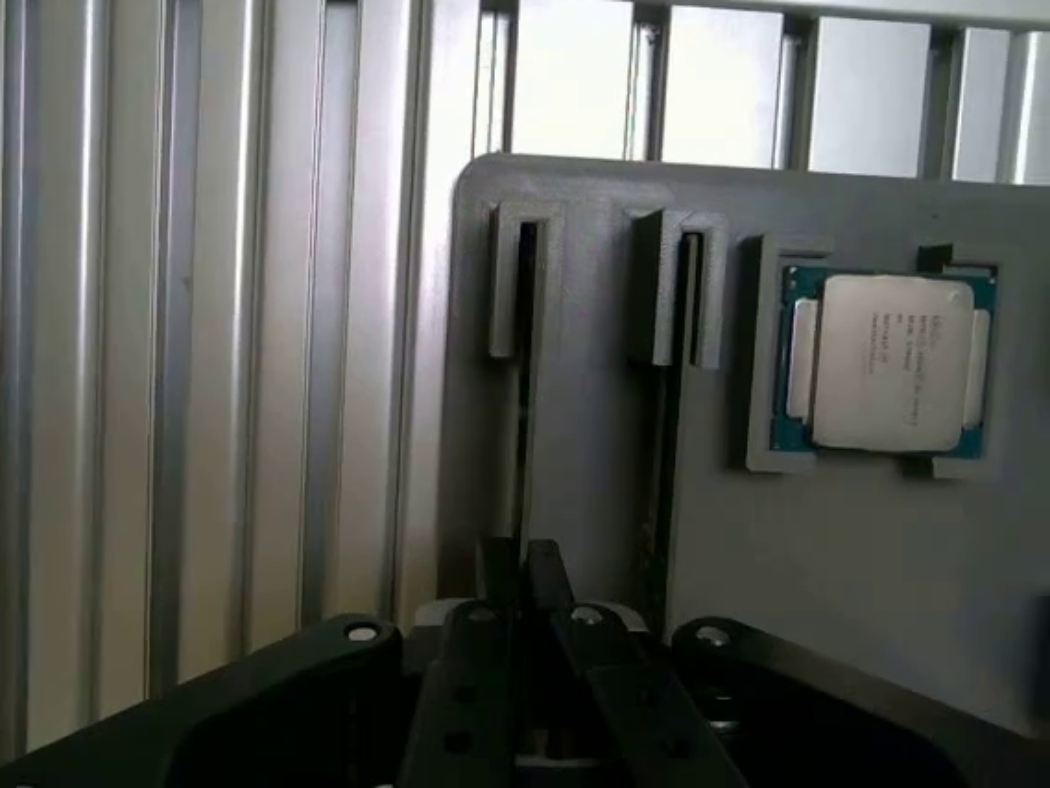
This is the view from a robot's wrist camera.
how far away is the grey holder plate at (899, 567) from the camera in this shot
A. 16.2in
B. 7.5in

B. 7.5in

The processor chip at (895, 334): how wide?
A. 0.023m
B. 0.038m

B. 0.038m

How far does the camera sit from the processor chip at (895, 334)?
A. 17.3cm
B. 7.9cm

A. 17.3cm

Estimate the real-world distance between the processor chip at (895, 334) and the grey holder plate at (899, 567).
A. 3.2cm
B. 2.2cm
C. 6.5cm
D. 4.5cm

C. 6.5cm

